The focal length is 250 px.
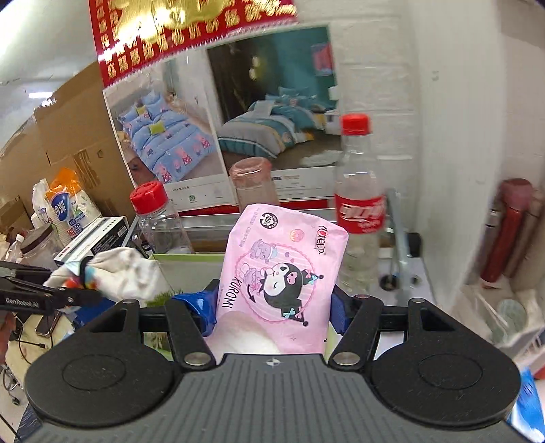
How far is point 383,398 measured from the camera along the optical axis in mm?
40

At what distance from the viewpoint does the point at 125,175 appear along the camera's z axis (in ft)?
1.53

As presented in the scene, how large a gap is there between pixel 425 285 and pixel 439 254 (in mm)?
56

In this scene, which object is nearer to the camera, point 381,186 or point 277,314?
point 277,314

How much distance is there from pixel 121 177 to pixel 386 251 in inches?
21.17

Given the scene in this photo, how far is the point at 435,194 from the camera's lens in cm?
29.8

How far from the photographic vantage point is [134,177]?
1.449 ft

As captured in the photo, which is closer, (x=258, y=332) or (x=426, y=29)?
(x=258, y=332)

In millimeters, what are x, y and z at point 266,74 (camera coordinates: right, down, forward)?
(-11, -213, 320)

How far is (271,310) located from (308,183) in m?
0.32

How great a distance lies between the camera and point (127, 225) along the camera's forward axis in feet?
1.48

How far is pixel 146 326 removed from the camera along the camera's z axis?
0.08 meters

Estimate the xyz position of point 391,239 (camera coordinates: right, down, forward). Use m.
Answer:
(0.138, 0.020, 0.276)

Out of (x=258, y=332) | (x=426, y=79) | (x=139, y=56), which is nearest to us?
(x=258, y=332)

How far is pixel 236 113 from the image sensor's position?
0.36 meters

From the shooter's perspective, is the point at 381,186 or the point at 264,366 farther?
the point at 381,186

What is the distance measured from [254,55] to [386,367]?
378 mm

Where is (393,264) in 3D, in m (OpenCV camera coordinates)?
(0.184, 0.065, 0.358)

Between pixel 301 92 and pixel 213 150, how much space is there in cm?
16.8

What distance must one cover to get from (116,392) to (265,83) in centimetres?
37.6

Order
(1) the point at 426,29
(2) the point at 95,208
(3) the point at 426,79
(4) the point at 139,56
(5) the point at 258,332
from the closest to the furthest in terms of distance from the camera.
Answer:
1. (5) the point at 258,332
2. (1) the point at 426,29
3. (3) the point at 426,79
4. (4) the point at 139,56
5. (2) the point at 95,208

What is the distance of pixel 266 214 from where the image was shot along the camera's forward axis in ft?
0.45

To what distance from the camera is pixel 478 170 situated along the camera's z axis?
0.17m
